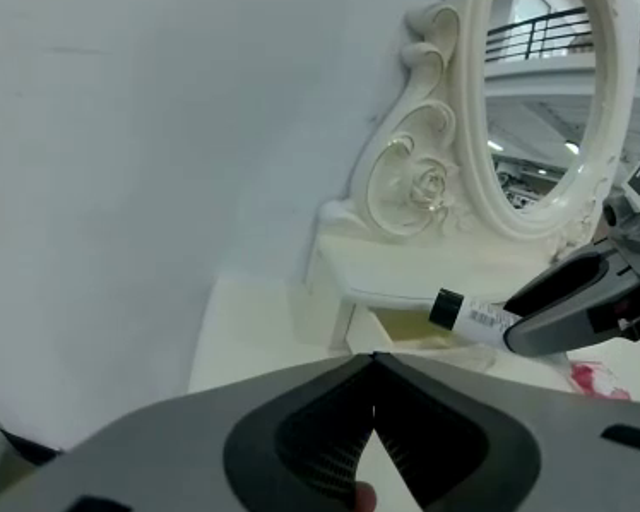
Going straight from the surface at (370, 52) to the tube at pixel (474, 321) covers 33 cm.
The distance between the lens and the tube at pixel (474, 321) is 17 cm.
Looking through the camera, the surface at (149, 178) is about 29 cm away.
